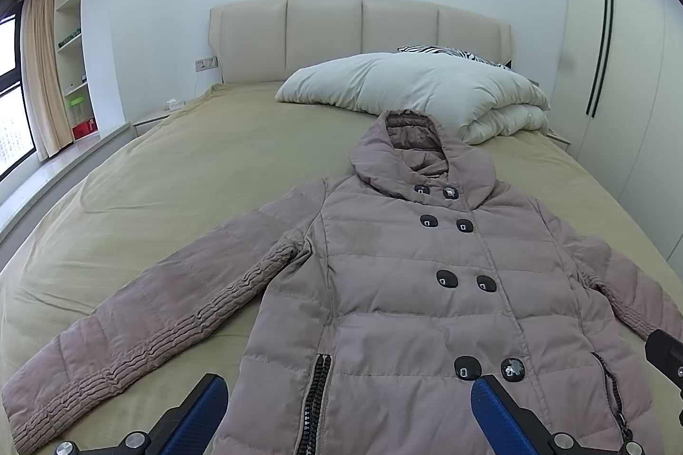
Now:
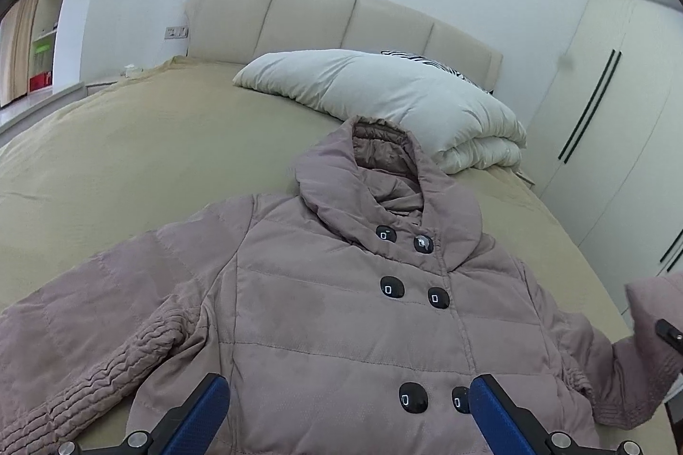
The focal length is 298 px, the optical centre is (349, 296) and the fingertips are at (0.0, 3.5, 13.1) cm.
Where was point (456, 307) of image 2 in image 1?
[478, 231]
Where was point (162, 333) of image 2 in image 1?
[283, 249]
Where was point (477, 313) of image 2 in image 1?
[496, 234]
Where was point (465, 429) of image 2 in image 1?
[486, 297]
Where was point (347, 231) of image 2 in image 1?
[392, 190]
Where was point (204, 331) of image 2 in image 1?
[309, 248]
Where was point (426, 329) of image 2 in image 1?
[454, 242]
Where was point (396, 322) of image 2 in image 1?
[432, 239]
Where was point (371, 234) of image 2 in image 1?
[410, 191]
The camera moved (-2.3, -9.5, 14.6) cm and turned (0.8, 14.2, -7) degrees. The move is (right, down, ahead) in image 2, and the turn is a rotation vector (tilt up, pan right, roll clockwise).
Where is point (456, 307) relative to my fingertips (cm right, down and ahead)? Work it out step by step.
In image 1: (478, 231)
Lens distortion: too large to triangulate
Depth by eye ≈ 34.3 cm
Right of the camera ≈ 12.9 cm
Down from the camera ≈ 1.4 cm
Offset = (right, down, depth) - fingertips = (12.9, 1.4, 34.3) - (0.0, 3.5, 13.1) = (12.9, -2.1, 21.2) cm
If I closed now, would that point be between the fingertips? no
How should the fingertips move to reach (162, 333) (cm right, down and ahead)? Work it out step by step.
In image 1: (283, 249)
Lens distortion: noticeable, but triangulation still works here
With the camera's turn undone = (283, 249) rotated by (-0.8, -14.2, 7) degrees = (207, 236)
Parallax in y = 236 - 333 = -97 px
Pixels from centre = 236 - 296 = -60 px
Depth = (focal length * move down - pixels from centre * move ahead) / parallax = (298 * (-9.5) - (-60) * 14.6) / (-97) = (-2831 - (-876)) / (-97) = -1955 / (-97) = 20.2 cm
Right of the camera ≈ -14.9 cm
Down from the camera ≈ 2.9 cm
Offset = (right, down, depth) - fingertips = (-14.9, 2.9, 20.2) - (0.0, 3.5, 13.1) = (-14.9, -0.6, 7.1) cm
If I closed now, would that point be between the fingertips? no
